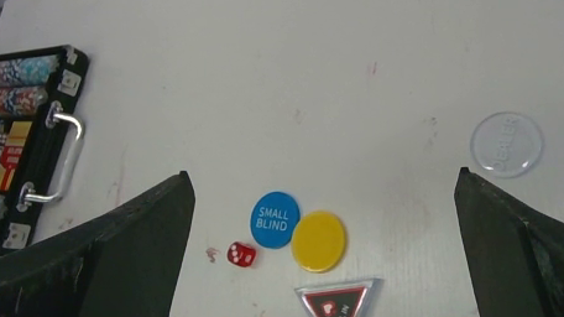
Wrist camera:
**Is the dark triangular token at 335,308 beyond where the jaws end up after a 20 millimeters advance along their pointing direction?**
yes

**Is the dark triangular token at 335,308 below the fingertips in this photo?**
Yes.

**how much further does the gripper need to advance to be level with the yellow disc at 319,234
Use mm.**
Close to 106 millimeters.

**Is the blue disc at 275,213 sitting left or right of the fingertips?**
Left, I think.

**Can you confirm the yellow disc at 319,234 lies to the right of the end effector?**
no

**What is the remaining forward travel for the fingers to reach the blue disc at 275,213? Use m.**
Something like 0.13 meters.

